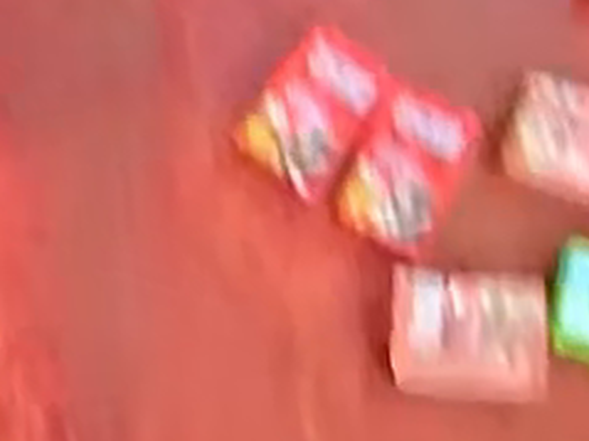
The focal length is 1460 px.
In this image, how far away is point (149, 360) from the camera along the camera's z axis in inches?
9.66

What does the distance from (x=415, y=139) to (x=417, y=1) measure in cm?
2.9

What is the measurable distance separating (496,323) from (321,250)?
3.1 cm

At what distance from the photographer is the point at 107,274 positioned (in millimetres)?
248

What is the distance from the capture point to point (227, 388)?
0.804 feet

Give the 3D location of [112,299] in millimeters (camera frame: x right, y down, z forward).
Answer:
(-31, 13, 247)

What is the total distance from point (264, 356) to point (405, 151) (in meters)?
0.041

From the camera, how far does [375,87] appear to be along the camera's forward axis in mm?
248

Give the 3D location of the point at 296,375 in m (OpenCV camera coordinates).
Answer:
(0.000, 0.026, 0.246)

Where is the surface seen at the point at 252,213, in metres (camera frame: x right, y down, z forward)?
(-0.007, -0.001, 0.252)

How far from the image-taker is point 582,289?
0.246 m

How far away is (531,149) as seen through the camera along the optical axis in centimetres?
25.0

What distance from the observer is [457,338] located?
243 mm

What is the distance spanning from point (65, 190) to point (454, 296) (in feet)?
0.224

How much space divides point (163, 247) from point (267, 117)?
0.029m

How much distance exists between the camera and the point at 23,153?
25.1 cm

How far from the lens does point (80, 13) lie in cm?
25.7
